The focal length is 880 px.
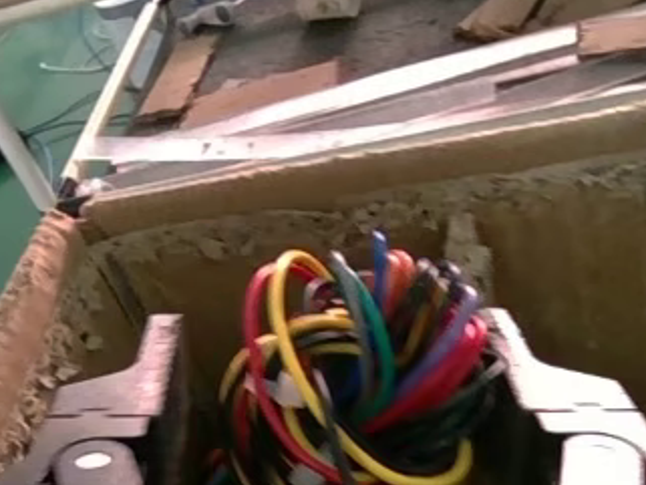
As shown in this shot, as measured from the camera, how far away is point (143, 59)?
1.585 metres

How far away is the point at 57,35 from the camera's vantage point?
3038 mm

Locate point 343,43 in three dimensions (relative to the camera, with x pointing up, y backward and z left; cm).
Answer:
(32.0, -146.8, -2.9)

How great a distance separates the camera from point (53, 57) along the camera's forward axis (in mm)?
2924

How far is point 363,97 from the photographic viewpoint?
129.8cm

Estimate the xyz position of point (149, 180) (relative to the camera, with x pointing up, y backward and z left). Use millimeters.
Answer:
(87, -1244, 247)

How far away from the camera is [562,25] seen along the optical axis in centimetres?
131.1

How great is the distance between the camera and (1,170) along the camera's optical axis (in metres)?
2.509

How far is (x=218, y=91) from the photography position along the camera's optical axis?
1.447 metres

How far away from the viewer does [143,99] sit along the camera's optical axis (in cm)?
150.3

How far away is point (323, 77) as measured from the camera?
1.392 meters

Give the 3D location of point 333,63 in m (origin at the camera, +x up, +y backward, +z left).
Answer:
(0.279, -1.423, -0.013)
